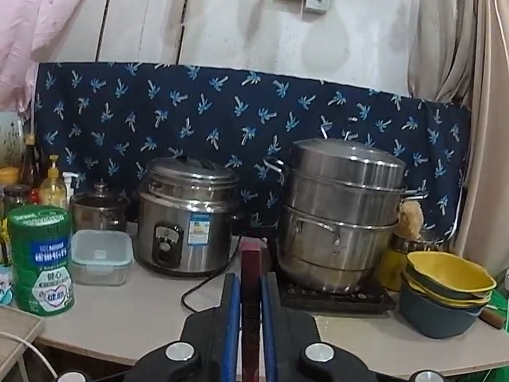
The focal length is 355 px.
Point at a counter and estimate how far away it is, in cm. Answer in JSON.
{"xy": [133, 311], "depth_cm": 64.4}
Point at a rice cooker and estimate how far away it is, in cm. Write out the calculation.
Location: (185, 219)
Endpoints: (138, 214), (232, 220)
Span in the image = sqrt((232 - 138)^2 + (220 - 214)^2) = 94 px
True span: about 22.3 cm
Depth = focal length * true span / span in the image = 355 * 22.3 / 94 = 84.2 cm
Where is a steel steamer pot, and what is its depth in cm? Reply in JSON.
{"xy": [338, 213], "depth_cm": 70.9}
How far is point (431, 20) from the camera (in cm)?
101.7
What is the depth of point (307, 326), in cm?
9.1
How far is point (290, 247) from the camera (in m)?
0.787
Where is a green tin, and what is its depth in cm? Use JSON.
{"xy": [41, 260], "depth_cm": 52.9}
